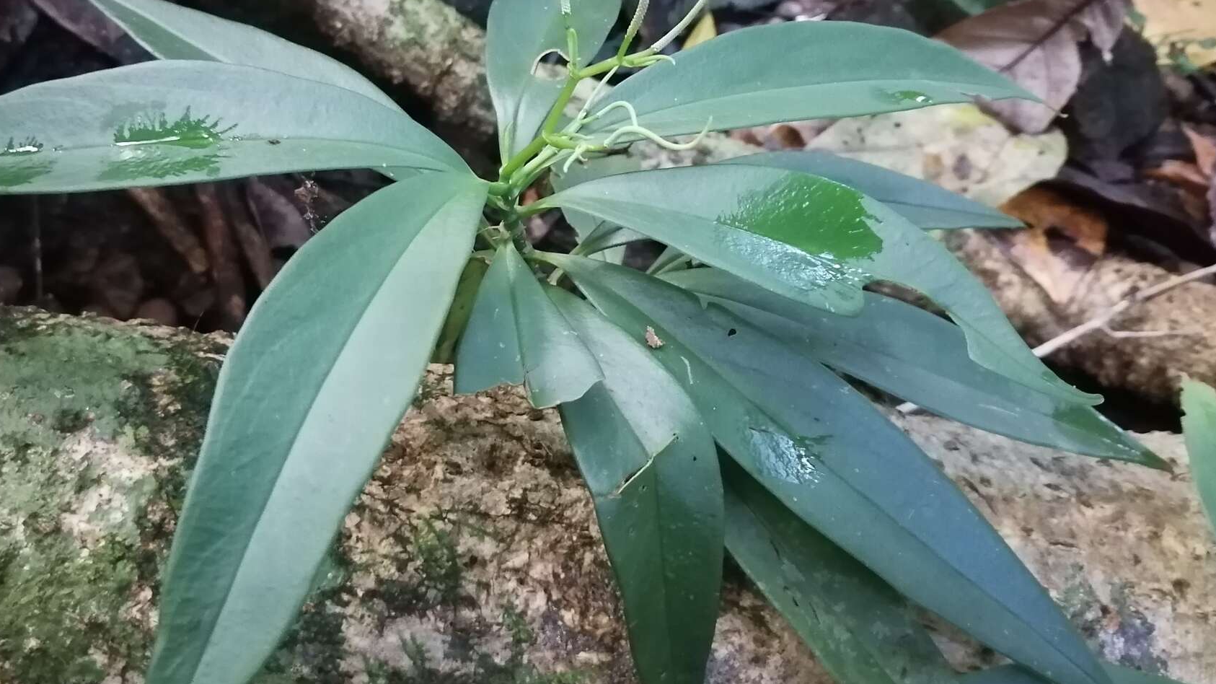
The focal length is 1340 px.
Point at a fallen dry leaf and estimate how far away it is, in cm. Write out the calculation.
Location: (950, 151)
Edge pixels: (813, 138), (1062, 165)
Apparent size = √((1062 - 813)² + (165 - 138)²) = 250 px
Physical size ≈ 8.2 cm
Depth = focal length × physical size / apparent size = 1340 × 8.2 / 250 = 44.0 cm
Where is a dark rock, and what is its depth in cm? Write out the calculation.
Location: (1116, 103)
Edge pixels: (1085, 164), (1147, 44)
Apparent size = √((1147 - 1085)² + (164 - 44)²) = 135 px
Physical size ≈ 4.8 cm
Depth = focal length × physical size / apparent size = 1340 × 4.8 / 135 = 47.6 cm
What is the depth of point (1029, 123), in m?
0.444
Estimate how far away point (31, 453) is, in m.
0.261
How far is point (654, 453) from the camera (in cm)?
24.3
